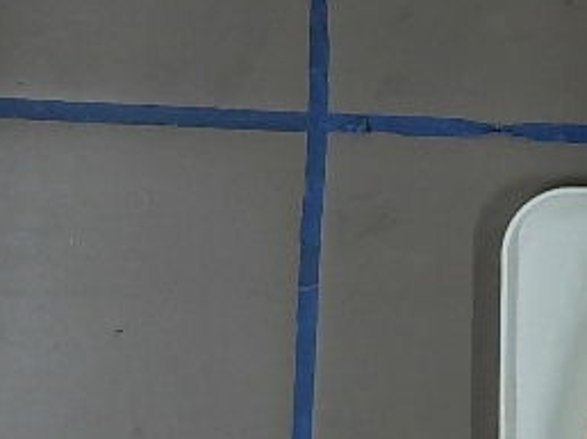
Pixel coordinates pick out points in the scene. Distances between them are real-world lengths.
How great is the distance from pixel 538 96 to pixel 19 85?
260 mm

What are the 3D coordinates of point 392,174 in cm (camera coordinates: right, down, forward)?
(5.0, -2.3, 53.7)

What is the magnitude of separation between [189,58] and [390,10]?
10.3 centimetres

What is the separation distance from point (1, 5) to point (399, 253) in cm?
23.3

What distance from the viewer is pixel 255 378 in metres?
0.555

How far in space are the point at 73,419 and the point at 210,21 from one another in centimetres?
21.3

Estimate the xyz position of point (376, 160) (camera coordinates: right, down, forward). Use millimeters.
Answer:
(42, -30, 537)

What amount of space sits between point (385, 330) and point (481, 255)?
0.063m

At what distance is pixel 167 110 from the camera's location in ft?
1.762

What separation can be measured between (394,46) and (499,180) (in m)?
0.087

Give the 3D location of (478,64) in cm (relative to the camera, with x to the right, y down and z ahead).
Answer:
(9.4, -7.8, 52.7)

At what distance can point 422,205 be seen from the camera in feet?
1.768

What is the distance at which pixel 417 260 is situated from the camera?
54.3cm

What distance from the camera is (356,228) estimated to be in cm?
54.2

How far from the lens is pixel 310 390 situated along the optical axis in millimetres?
555

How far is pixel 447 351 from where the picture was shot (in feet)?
1.802

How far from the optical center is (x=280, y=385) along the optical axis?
555mm

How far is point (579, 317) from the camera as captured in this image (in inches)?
21.33
